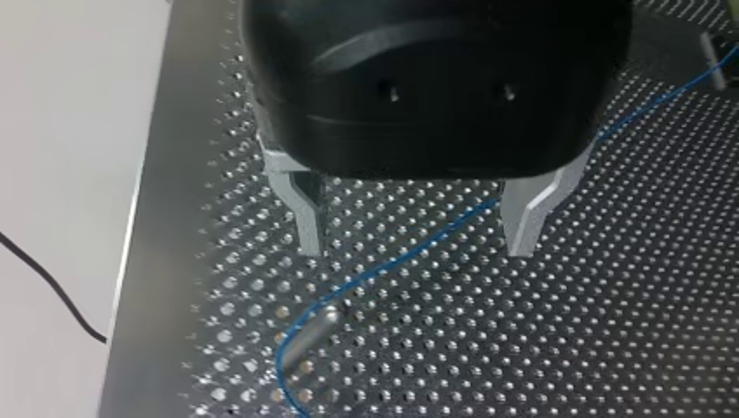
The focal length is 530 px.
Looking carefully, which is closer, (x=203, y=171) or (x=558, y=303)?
(x=203, y=171)

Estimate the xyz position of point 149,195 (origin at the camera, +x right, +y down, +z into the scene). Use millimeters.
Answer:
(-171, -22, 401)

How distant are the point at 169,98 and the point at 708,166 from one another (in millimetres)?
614

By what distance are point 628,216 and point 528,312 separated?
0.599 feet

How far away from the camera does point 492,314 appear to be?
1.515 ft

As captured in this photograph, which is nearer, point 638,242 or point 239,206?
point 239,206

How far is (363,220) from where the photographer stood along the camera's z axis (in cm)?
45.5

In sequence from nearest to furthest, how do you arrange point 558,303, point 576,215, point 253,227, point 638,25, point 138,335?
1. point 138,335
2. point 253,227
3. point 558,303
4. point 576,215
5. point 638,25

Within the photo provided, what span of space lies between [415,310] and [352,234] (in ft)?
0.272

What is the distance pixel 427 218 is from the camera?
47.8 centimetres

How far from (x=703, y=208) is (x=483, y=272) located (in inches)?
12.62

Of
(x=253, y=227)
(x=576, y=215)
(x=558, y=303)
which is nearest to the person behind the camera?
(x=253, y=227)

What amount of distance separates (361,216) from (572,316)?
8.56 inches

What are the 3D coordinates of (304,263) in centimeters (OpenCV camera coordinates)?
(-5.7, 3.0, 42.0)

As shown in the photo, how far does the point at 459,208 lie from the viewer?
495 millimetres

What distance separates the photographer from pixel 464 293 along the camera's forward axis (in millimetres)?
460

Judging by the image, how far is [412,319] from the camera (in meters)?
0.434

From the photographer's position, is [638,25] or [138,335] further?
[638,25]

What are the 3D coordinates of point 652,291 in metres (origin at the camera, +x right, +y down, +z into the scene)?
(0.280, 0.067, 0.537)

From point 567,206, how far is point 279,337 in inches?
12.77

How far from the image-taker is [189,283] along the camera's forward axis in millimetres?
385

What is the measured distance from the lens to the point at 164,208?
0.400m

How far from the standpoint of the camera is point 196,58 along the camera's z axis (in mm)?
461
